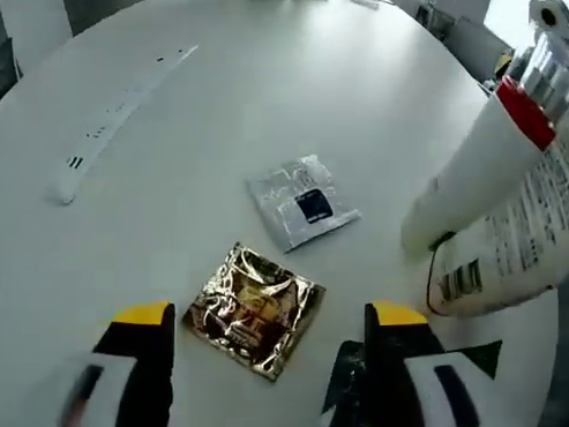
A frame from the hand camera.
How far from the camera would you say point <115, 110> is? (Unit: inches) Roughly 8.1 in
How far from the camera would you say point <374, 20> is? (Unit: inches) Roughly 19.7 in
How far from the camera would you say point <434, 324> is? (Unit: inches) Roughly 5.3 in
